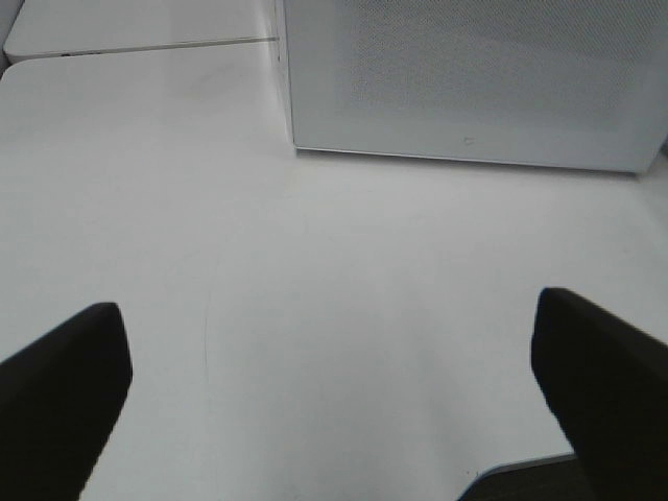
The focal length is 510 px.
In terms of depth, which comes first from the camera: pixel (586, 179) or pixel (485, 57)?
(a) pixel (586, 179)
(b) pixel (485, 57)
b
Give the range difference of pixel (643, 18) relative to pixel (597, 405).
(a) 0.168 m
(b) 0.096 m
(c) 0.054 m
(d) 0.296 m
d
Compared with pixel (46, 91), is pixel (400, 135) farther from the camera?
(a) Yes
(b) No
b
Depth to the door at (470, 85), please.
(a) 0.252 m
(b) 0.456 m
b
